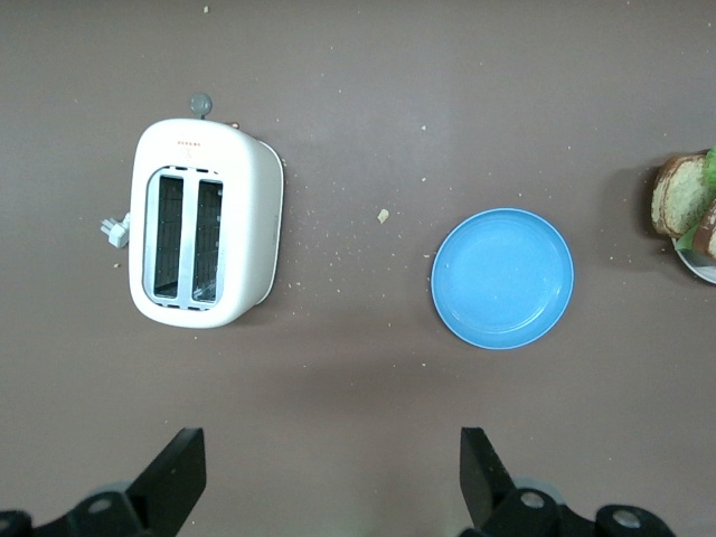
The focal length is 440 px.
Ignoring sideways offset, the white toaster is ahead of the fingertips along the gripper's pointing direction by 322 mm.
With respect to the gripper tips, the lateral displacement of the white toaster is 164 mm left.
